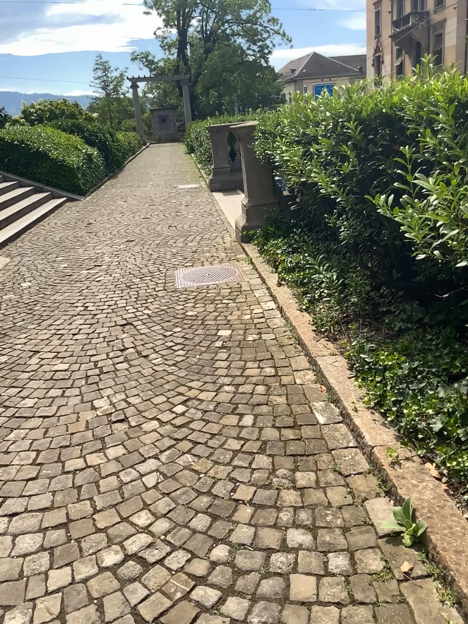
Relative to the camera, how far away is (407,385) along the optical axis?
2479 millimetres

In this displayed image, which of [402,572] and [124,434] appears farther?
[124,434]

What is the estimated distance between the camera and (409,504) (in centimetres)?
187

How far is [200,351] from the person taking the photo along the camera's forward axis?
3473mm

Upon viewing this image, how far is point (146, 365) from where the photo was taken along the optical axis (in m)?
3.32

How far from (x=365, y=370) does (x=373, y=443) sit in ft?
1.71

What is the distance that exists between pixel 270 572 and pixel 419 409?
39.1 inches

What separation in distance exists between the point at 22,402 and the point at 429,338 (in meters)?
2.33

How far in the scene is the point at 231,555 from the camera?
180 centimetres

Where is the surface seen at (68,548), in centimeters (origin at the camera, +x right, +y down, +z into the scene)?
(-60, 88, 188)

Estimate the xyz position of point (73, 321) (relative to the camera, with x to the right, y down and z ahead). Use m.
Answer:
(-1.31, 0.14, 4.26)

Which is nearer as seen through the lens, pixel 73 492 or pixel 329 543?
pixel 329 543

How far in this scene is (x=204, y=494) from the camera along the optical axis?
6.95 ft

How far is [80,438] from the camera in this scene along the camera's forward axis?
2.56 m

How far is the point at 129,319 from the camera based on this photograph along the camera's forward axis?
13.8ft

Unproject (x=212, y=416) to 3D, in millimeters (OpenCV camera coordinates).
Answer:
(-108, 577, 2684)

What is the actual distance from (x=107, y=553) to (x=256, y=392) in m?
1.26

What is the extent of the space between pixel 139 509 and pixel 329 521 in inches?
29.2

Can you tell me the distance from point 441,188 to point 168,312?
111 inches

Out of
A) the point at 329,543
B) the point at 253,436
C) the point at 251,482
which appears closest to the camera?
the point at 329,543

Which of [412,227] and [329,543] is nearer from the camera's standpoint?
[329,543]

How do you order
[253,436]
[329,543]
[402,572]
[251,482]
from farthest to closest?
[253,436]
[251,482]
[329,543]
[402,572]

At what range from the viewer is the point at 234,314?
4105 millimetres
